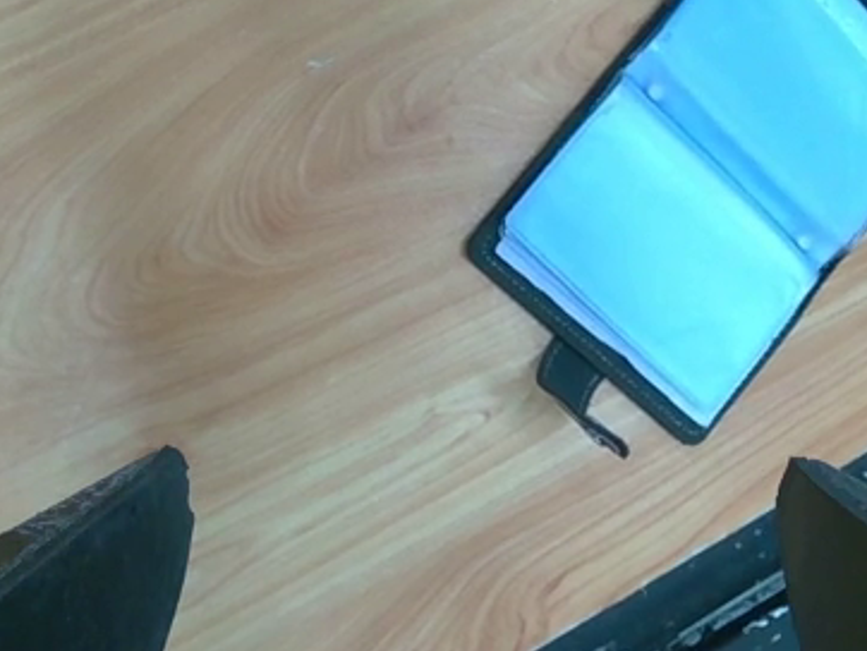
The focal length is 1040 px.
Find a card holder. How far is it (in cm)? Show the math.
Location: (710, 183)
Opposite edges: (594, 83), (828, 274)
Span in the image = sqrt((828 - 594)^2 + (274 - 83)^2) = 302 px
Real span ≈ 10.2 cm
Distance from the camera = focal length * real span / span in the image = 1040 * 10.2 / 302 = 35.1 cm
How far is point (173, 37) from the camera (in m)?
0.29
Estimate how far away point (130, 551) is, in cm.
12.2
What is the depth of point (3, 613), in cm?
9.1
